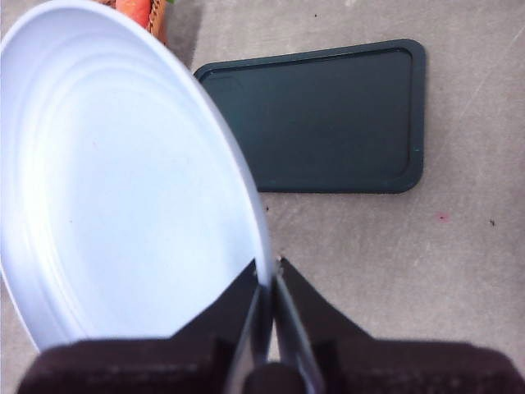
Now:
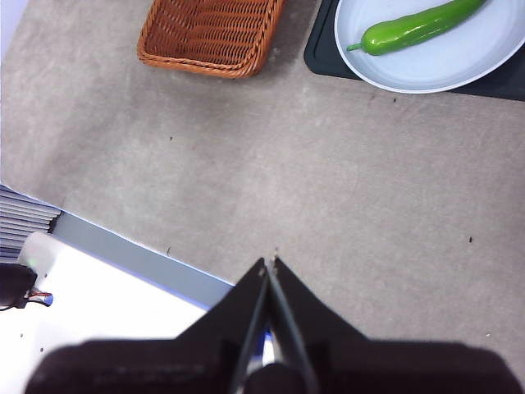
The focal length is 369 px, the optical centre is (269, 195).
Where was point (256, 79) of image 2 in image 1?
hidden
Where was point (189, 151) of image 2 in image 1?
hidden
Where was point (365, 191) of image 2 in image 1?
hidden
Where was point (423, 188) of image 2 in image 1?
hidden
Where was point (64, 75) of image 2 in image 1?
out of view
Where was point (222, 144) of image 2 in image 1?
hidden
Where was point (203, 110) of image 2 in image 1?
hidden
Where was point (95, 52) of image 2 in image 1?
out of view
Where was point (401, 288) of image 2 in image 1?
out of view
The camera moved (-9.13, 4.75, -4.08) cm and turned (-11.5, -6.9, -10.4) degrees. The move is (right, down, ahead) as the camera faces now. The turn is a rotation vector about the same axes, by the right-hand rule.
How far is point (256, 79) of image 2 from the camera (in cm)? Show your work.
In image 1: hidden, so can't triangulate
Depth by eye: about 48.9 cm
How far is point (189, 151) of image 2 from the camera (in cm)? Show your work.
In image 1: hidden, so can't triangulate
Depth by eye: about 50.5 cm
